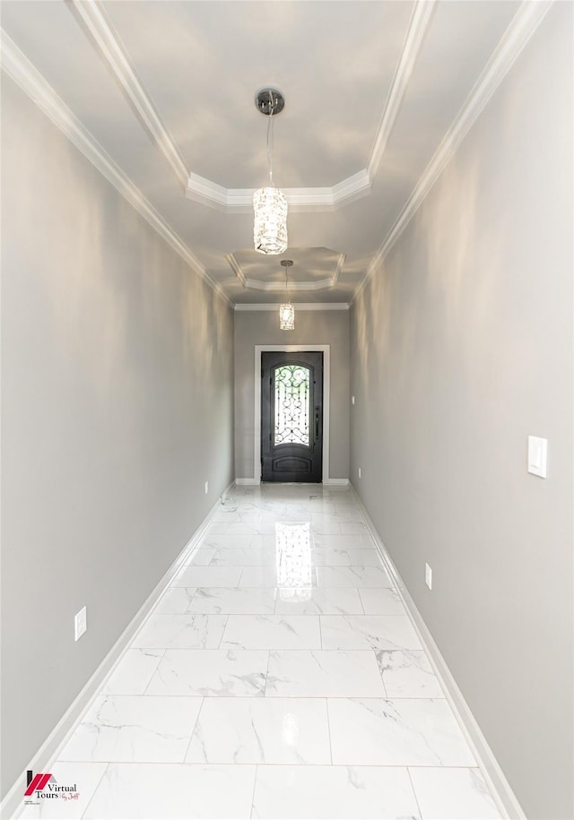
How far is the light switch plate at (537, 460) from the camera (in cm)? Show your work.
Edges: (537, 437), (537, 477)
Actual span ≈ 12.0 cm
Apparent span = 477 − 437 = 40 px
Focal length ≈ 450 px
Distance = focal length × actual span / apparent span = 450 × 12.0 / 40 = 135.0 cm
